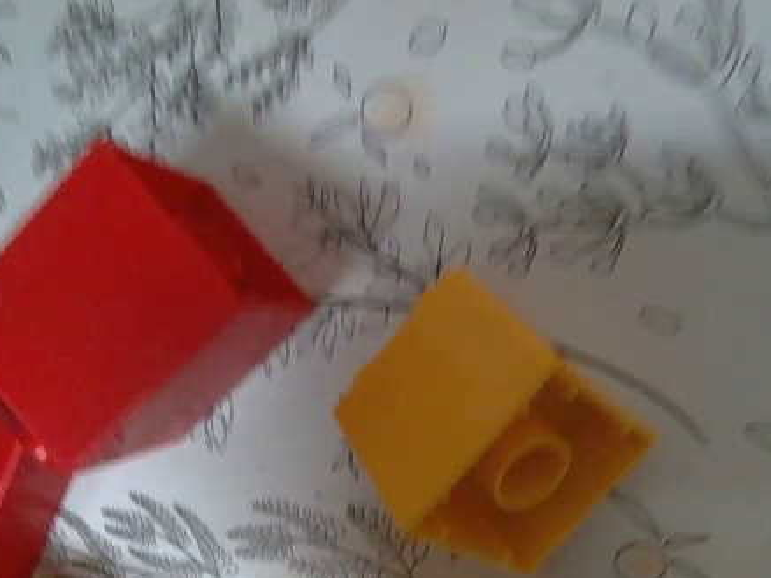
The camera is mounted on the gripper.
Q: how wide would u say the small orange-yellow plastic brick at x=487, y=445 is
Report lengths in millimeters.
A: Approximately 41 millimeters.
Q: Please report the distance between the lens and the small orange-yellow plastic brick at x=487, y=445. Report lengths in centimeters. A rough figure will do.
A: 9 centimeters from the camera.
